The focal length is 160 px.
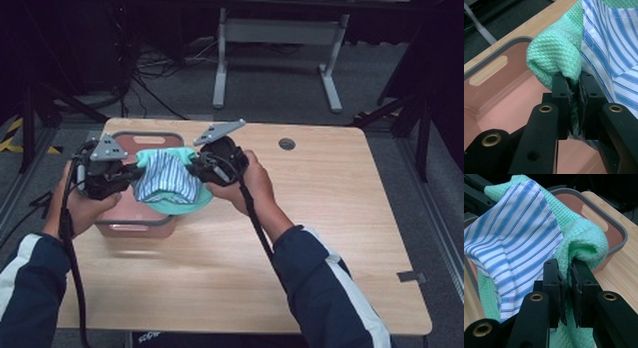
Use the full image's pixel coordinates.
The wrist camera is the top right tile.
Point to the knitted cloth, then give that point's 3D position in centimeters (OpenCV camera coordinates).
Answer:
(559, 54), at (0.5, -1.8, 8.9)

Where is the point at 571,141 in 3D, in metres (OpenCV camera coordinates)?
(0.035, 0.091, 0.261)

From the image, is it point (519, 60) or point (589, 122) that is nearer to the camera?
point (589, 122)

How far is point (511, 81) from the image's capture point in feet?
1.162

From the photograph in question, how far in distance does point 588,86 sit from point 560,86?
0.048 feet

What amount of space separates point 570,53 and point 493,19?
6.149 ft

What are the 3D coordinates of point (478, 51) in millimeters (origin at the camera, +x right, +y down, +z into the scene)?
(-670, -335, 1507)

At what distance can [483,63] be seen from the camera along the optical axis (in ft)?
0.958

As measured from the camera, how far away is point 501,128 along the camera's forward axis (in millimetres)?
309

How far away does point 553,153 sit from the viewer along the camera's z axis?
2.00 inches

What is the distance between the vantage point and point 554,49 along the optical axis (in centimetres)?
9.0

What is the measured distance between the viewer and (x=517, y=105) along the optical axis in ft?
1.070

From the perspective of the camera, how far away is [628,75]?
0.102 meters

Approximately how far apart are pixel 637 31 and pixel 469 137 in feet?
0.891

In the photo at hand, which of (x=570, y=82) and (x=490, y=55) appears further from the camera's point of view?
(x=490, y=55)

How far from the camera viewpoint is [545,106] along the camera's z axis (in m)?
0.073

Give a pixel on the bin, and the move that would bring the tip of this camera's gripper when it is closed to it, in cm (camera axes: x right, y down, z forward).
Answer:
(497, 105), offset (-12.7, 3.1, 22.4)

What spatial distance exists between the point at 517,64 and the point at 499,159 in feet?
0.986

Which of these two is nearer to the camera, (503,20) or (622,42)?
(622,42)
